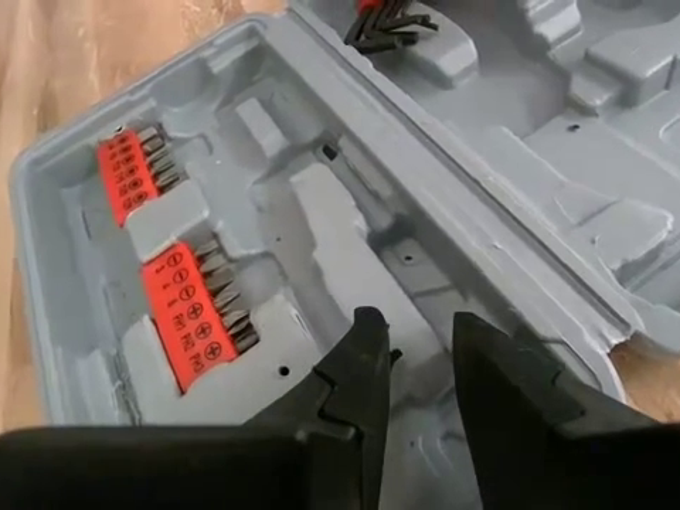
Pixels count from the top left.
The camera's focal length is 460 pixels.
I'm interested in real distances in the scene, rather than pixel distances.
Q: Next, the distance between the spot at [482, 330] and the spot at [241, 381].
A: My estimate is 6.4 centimeters.
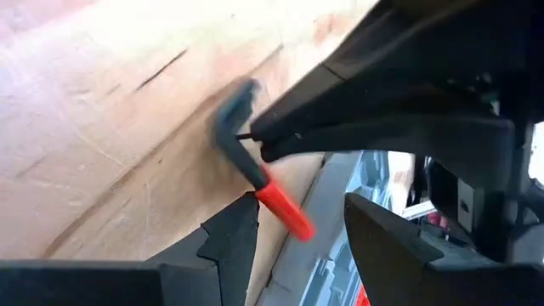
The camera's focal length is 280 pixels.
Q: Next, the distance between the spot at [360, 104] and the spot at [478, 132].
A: My estimate is 3.6 centimeters.
